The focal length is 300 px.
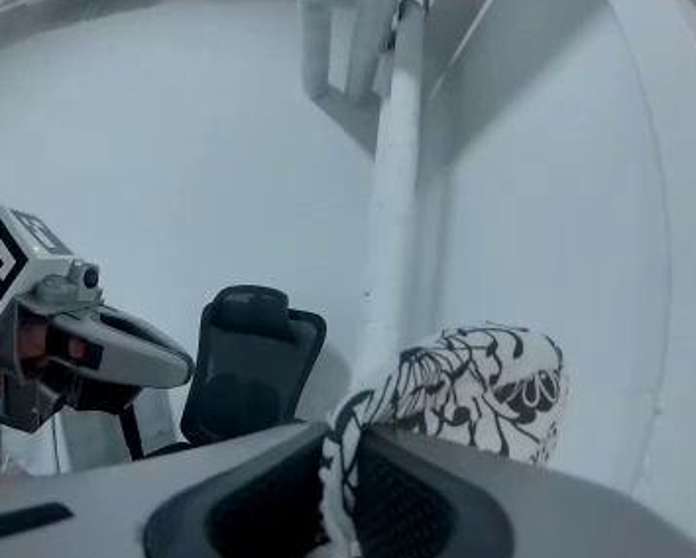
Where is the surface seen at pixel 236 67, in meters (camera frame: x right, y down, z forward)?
(-0.550, -1.072, 1.259)

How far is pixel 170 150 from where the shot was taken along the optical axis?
47.69 inches

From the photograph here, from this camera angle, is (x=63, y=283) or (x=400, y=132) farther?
(x=400, y=132)

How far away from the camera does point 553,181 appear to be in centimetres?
45.1

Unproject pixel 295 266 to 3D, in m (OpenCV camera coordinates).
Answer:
(-0.223, -0.055, 1.255)

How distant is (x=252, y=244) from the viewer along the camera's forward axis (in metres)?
1.238

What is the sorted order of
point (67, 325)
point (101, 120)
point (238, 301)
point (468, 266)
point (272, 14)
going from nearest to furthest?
point (67, 325) < point (468, 266) < point (238, 301) < point (101, 120) < point (272, 14)

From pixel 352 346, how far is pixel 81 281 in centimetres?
114.0

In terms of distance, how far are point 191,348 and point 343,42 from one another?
169.6 centimetres

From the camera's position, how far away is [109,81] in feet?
3.890

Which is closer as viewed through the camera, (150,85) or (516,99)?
(516,99)

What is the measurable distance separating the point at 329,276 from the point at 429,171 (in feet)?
1.916

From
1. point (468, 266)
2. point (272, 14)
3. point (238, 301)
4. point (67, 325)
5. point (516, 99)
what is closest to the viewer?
point (67, 325)

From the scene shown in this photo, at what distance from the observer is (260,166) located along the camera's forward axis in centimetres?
125.3

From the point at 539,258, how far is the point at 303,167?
106.4cm

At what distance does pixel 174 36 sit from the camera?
1.231 metres

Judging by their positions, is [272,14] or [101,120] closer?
[101,120]

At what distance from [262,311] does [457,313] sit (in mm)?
658

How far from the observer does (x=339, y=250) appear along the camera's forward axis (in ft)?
4.192

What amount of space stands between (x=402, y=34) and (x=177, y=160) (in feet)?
3.546

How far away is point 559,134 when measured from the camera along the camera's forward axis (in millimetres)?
431

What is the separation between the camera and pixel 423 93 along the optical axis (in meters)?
1.050

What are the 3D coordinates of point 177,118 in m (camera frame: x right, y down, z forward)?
(-0.821, -0.787, 1.220)
